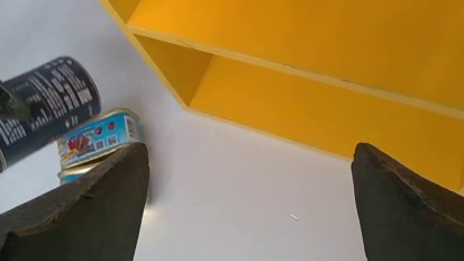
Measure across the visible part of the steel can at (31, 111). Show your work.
Physical size ~ 6.7 cm
Opposite edges: (12, 79), (49, 142)
Size in the image = sqrt((49 - 12)**2 + (142 - 79)**2) = 73 px
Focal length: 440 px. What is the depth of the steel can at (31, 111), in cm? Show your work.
Distance = focal length * physical size / size in the image = 440 * 6.7 / 73 = 40.4 cm
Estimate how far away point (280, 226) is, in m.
0.481
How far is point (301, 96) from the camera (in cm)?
53.4
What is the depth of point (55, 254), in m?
0.077
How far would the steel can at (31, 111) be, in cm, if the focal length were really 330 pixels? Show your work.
Distance = focal length * physical size / size in the image = 330 * 6.7 / 73 = 30.3 cm
